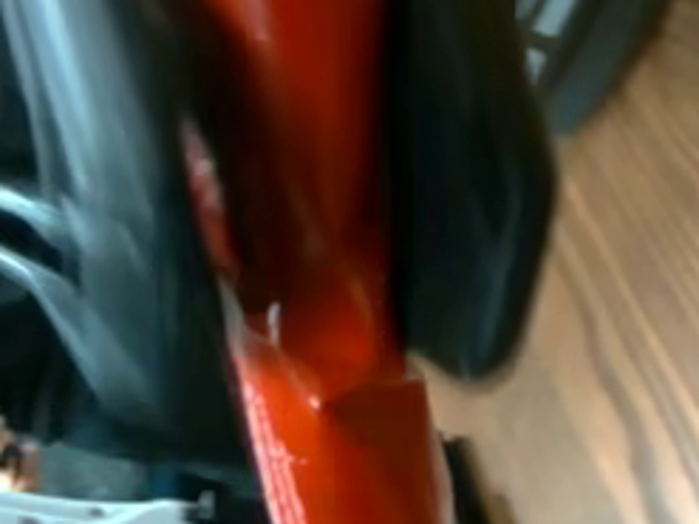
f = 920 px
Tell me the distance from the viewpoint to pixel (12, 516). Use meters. That's 0.362 m.
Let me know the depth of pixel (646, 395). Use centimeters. Somewhere near 40.6 cm.
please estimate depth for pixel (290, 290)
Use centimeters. 6.1 cm, roughly.
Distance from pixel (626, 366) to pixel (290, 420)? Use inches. About 15.3 in apart.
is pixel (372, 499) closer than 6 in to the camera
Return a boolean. True
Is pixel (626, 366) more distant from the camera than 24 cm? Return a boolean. True
